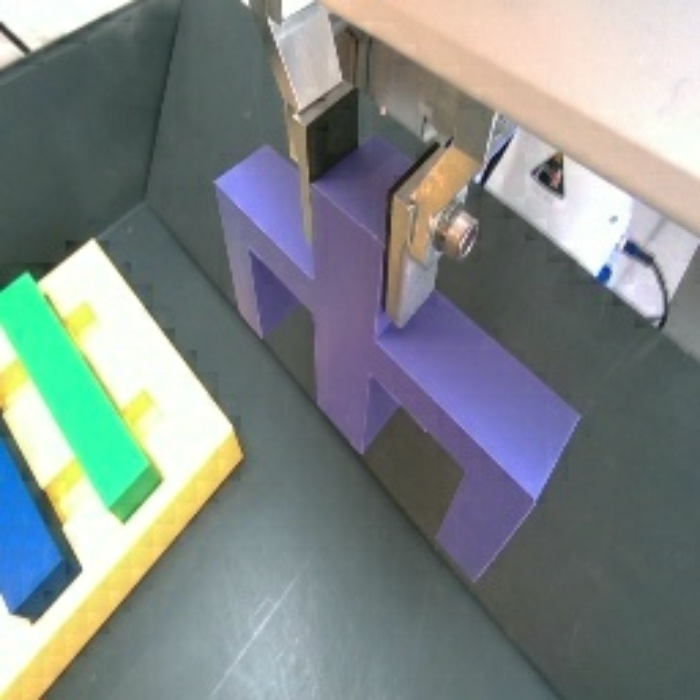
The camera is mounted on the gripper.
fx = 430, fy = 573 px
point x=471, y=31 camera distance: 7 cm.
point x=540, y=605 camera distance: 33 cm.
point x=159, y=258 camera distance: 50 cm.
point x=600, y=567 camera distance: 31 cm.
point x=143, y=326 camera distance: 40 cm.
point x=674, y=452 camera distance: 28 cm.
